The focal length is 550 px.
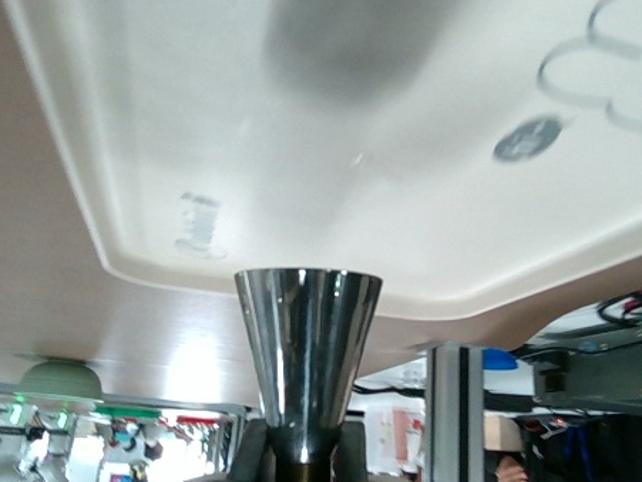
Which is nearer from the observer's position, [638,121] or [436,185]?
[638,121]

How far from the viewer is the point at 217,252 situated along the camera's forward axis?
300mm

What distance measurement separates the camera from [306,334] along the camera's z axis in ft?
0.456

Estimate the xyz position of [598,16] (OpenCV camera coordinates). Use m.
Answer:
(0.063, -0.051, 0.124)

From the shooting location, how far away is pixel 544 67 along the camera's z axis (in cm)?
14.1

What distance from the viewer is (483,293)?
0.326 metres

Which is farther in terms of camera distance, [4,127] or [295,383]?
[4,127]

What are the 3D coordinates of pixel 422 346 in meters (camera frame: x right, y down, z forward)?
(0.092, 0.096, 0.497)

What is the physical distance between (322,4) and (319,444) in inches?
4.21

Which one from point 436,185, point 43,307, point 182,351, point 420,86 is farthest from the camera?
point 182,351

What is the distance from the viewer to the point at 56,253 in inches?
13.07

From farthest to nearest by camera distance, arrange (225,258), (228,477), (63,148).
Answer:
(225,258) > (63,148) > (228,477)

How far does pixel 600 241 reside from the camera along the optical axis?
0.241 m

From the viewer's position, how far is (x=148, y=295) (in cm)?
40.9

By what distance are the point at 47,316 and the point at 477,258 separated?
0.417 meters

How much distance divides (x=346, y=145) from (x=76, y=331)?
1.625 ft

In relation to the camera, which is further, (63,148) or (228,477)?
(63,148)

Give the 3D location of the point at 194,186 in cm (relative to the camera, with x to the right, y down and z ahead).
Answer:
(-5.1, -2.2, 22.5)

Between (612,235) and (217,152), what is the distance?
169 millimetres

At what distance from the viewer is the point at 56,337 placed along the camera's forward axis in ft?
2.078

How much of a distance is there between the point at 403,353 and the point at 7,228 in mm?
365

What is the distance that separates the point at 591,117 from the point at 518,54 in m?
0.038

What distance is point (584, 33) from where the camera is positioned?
0.129 m
